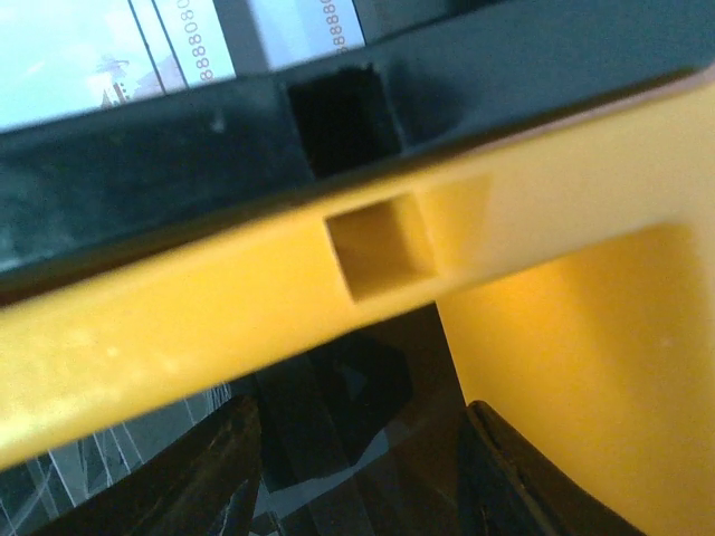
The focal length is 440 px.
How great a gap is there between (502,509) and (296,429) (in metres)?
0.055

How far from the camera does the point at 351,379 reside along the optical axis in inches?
4.27

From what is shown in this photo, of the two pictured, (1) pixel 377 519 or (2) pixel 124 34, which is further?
(1) pixel 377 519

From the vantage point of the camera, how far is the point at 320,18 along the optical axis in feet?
0.315

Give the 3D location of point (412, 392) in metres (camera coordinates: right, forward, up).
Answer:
(0.014, 0.112, -0.032)

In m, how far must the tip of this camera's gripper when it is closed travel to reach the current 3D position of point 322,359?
0.018

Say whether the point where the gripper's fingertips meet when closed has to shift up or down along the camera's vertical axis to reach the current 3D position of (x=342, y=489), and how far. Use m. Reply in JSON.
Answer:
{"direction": "down", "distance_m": 0.025}

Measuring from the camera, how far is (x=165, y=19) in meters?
0.089

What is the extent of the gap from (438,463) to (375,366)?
0.033 m

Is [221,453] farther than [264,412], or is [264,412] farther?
[264,412]

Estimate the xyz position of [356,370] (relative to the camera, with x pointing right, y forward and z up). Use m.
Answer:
(0.000, 0.108, -0.026)

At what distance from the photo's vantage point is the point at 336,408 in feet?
0.357

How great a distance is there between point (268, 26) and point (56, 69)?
4.4cm

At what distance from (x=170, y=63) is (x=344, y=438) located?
0.095 meters

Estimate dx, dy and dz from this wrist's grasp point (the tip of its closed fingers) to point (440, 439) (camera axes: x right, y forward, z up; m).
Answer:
(0.021, 0.019, -0.013)

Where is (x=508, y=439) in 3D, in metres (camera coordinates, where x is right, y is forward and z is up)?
(0.025, 0.070, -0.028)

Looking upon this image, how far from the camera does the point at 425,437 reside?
0.374 feet

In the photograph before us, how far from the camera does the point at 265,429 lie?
0.105 meters

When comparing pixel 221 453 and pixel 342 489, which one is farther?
pixel 342 489

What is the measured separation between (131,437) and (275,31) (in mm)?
96

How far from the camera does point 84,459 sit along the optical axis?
0.097 m

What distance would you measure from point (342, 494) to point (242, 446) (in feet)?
0.142

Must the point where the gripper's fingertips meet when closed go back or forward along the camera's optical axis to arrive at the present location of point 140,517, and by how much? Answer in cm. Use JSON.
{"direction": "back", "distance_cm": 4.6}

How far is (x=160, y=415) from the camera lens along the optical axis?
0.324 ft

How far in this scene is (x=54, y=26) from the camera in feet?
0.279
